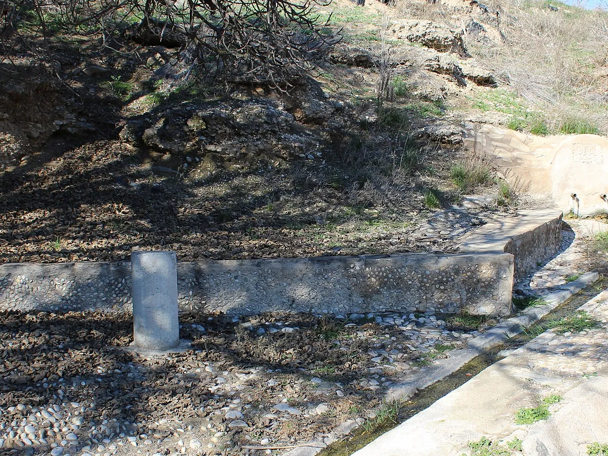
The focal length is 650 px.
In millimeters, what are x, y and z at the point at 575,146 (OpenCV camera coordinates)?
(3540, -1065, 8410)

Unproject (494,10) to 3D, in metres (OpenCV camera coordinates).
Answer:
(4.74, -5.39, 16.27)

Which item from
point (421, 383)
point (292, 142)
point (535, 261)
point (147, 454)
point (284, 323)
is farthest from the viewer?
point (292, 142)

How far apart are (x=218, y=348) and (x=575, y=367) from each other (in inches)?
92.5

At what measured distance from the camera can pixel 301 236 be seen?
6.35 meters

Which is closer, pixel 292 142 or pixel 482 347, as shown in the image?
pixel 482 347

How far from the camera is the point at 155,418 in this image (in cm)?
365

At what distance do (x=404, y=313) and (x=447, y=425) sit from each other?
2093 millimetres

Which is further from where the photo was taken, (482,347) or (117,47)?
(117,47)

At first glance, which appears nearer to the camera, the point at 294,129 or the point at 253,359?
the point at 253,359

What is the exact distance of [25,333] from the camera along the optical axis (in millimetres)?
4436

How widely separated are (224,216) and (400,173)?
8.03 ft

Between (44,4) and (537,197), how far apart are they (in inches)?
245

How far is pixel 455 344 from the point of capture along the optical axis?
187 inches

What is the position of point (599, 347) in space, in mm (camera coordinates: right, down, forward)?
(2028, 816, 4344)

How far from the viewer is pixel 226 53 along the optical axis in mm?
6047

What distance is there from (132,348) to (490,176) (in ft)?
18.4

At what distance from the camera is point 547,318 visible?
531cm

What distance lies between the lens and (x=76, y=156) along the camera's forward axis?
7.48 m

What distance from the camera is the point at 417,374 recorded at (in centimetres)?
428

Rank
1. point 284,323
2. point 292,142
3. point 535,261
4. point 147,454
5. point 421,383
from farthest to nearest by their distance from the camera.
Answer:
point 292,142
point 535,261
point 284,323
point 421,383
point 147,454

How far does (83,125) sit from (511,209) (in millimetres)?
5160

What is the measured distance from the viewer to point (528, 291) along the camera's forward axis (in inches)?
234
